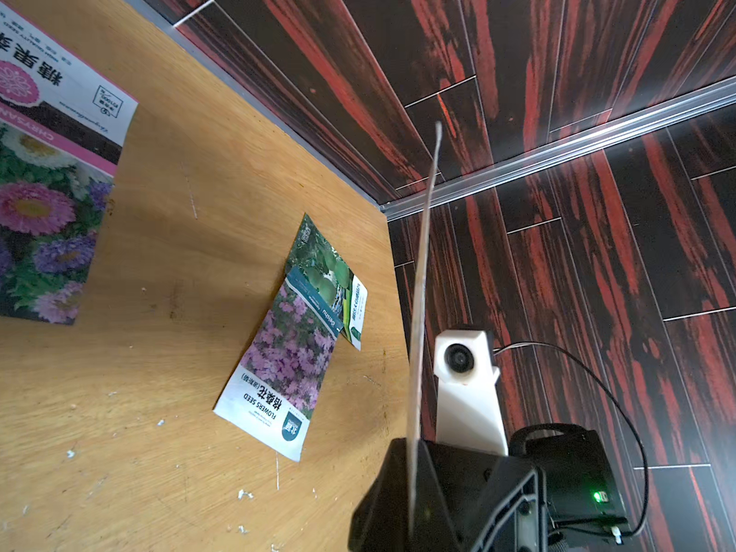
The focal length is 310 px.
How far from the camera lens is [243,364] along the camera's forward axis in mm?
304

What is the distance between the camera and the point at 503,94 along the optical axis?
1.514 feet

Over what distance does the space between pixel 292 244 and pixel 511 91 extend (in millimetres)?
393

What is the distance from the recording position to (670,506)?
0.461m

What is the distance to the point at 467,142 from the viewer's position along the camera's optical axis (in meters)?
0.569

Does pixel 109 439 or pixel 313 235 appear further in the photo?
pixel 313 235

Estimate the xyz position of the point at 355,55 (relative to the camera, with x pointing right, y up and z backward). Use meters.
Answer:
(-0.012, 0.251, -0.384)

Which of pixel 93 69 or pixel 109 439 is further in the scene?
pixel 93 69

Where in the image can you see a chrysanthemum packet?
[21, 190]

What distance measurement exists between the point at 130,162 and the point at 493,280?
605 millimetres

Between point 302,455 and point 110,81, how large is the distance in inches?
13.92

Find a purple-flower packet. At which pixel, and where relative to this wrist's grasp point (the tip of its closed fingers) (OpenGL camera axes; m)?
(293, 348), offset (-0.092, -0.026, -0.266)

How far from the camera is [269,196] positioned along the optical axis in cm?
39.3

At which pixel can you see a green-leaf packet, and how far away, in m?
[331,273], 0.472 m

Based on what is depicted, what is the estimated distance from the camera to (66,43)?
0.242 meters

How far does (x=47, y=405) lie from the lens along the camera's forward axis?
19.2 cm

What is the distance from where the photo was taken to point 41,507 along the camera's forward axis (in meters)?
0.180

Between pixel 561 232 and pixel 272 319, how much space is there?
1.867 feet

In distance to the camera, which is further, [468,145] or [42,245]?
[468,145]

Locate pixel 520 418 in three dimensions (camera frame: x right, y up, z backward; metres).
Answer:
(0.306, -0.266, -0.584)
